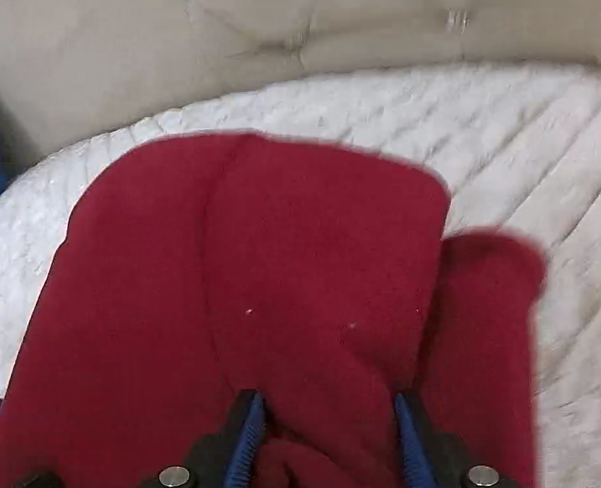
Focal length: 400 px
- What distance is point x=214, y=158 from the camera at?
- 7.3in
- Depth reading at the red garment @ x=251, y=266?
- 5.4in
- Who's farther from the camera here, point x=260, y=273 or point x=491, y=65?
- Point x=491, y=65
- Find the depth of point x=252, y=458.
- 3.6in
